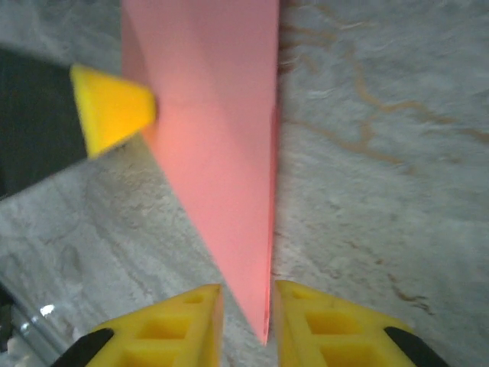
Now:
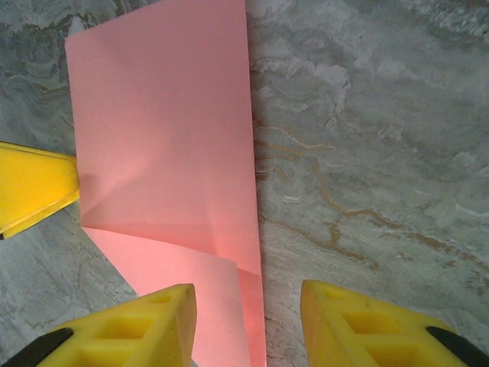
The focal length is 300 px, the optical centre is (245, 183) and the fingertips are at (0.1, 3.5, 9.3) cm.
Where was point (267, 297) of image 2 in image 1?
[280, 212]
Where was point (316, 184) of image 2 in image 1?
[349, 74]
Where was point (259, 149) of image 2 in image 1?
[285, 35]
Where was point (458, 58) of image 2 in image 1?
out of view
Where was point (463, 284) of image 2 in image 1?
out of view
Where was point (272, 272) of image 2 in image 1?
[287, 181]
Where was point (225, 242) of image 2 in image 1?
[242, 152]
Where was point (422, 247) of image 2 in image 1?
[474, 146]
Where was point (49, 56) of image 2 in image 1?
out of view
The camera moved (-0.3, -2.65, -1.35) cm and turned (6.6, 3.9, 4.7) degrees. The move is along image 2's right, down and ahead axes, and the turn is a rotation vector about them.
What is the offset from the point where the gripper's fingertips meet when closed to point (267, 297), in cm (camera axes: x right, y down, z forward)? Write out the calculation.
In image 1: (280, 212)
Lens distortion: small
Corrected for the turn = (280, 212) rotated by (-6.6, -3.9, -4.7) degrees = (264, 245)
Disparity in y = 245 - 297 = -52 px
Pixels from centre = 245 - 183 = 62 px
Depth = (focal length · move down - pixels from centre · move ahead) / disparity = (300 · (-2.65) - 62 · (-1.35)) / (-52) = (-795 - (-83.7)) / (-52) = -711.3 / (-52) = 13.7 cm
Right of the camera = (x - centre x) · depth / focal length = (267 - 245) · 13.7 / 300 = 1.0 cm
Down from the camera = (y - centre y) · depth / focal length = (297 - 183) · 13.7 / 300 = 5.2 cm
From the fingertips = (right, down, depth) - fingertips = (1.0, 5.2, 13.7) - (0.1, 3.5, 9.3) = (0.9, 1.7, 4.4) cm
Is that point where the fingertips would close? no
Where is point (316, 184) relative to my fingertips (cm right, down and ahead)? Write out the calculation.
In image 1: (349, 74)
Lens distortion: small
Corrected for the turn = (349, 74) rotated by (-6.6, -3.9, -4.7) degrees = (316, 107)
Disparity in y = 107 - 184 = -77 px
Pixels from centre = 107 - 183 = -76 px
Depth = (focal length · move down - pixels from centre · move ahead) / disparity = (300 · (-2.65) - (-76) · (-1.35)) / (-77) = (-795 - 102.6) / (-77) = -897.6 / (-77) = 11.7 cm
Right of the camera = (x - centre x) · depth / focal length = (316 - 245) · 11.7 / 300 = 2.8 cm
Down from the camera = (y - centre y) · depth / focal length = (184 - 183) · 11.7 / 300 = 0.0 cm
From the fingertips = (right, down, depth) - fingertips = (2.8, 0.0, 11.7) - (0.1, 3.5, 9.3) = (2.7, -3.5, 2.4) cm
Is that point where the fingertips would close? no
